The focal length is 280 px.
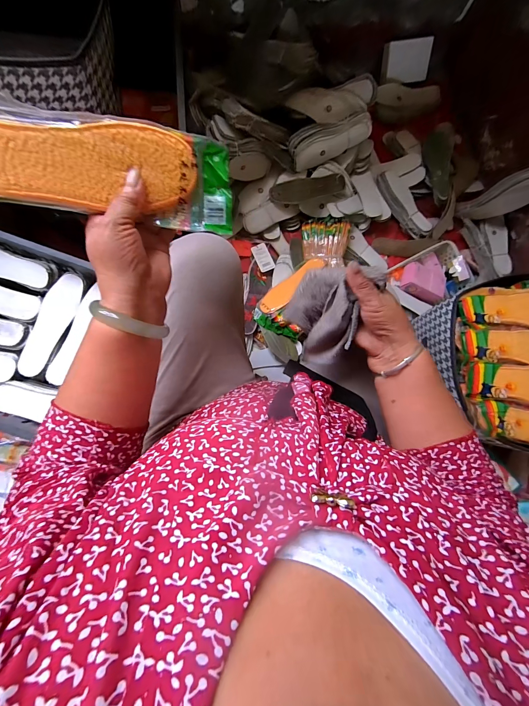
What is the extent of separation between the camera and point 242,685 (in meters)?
0.120

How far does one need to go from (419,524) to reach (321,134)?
0.929 meters

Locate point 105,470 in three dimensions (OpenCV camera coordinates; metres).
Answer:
(-0.147, 0.107, 0.261)

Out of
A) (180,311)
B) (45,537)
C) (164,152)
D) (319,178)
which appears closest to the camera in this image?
(45,537)

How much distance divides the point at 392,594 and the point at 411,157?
3.800ft

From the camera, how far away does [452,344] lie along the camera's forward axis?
565 millimetres

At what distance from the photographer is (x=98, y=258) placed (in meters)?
0.252

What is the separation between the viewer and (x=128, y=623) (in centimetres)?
13.6

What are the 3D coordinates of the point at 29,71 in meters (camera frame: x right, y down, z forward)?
(-0.348, -0.416, 0.421)

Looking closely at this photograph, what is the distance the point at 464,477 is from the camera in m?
0.304

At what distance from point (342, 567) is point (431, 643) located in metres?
0.048

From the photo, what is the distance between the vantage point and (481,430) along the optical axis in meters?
0.515

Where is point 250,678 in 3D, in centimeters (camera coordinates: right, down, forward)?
(-0.6, 14.0, 12.2)

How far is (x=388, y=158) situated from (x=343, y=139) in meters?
0.237

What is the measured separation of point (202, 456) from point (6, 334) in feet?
2.004

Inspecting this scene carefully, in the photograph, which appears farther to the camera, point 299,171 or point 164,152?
point 299,171

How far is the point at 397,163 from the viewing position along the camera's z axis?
0.918 metres

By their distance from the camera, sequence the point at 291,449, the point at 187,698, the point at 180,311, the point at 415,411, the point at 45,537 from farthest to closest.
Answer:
the point at 180,311 > the point at 415,411 > the point at 291,449 > the point at 45,537 > the point at 187,698

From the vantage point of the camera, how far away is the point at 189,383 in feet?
1.312

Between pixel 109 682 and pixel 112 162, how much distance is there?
34.3cm

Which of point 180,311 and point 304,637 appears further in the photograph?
point 180,311

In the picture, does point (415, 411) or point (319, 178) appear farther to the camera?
point (319, 178)

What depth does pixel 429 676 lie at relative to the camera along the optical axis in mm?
129
